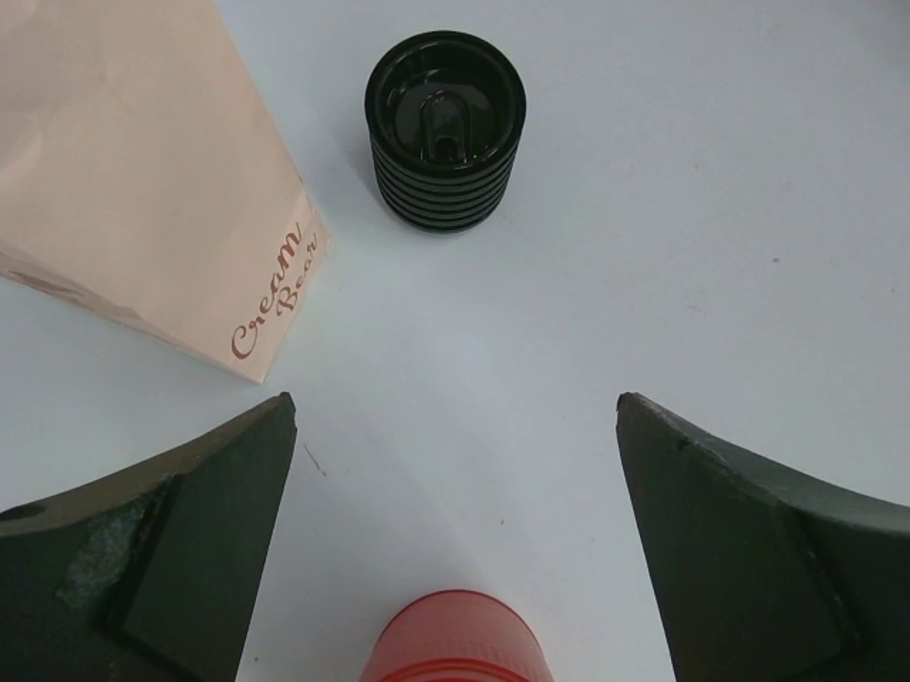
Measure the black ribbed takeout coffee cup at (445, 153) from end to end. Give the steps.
Real size ≈ 11.5 cm
Endpoints: (445, 31), (445, 230)
Apparent size = 230 - 31 = 199 px
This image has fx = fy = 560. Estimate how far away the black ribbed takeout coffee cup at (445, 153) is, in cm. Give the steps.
Depth = focal length * real size / apparent size = 560 * 11.5 / 199 = 32.4 cm
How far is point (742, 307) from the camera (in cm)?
37.3
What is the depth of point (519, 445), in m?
0.352
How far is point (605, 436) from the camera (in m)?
0.353
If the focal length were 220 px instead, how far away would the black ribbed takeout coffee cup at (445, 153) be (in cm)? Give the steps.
Depth = focal length * real size / apparent size = 220 * 11.5 / 199 = 12.7 cm
